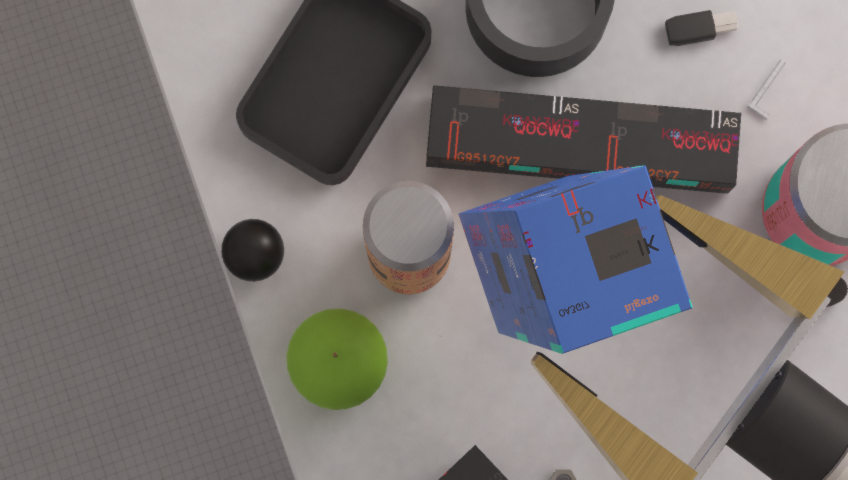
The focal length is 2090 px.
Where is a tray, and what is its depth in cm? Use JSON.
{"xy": [333, 83], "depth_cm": 135.5}
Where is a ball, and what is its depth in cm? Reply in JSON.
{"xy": [252, 250], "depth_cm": 130.4}
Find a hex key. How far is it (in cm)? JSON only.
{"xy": [764, 89], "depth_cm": 135.4}
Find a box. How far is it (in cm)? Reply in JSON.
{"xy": [576, 259], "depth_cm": 100.2}
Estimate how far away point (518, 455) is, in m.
1.327
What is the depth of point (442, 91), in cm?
132.0
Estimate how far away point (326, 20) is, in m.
1.360
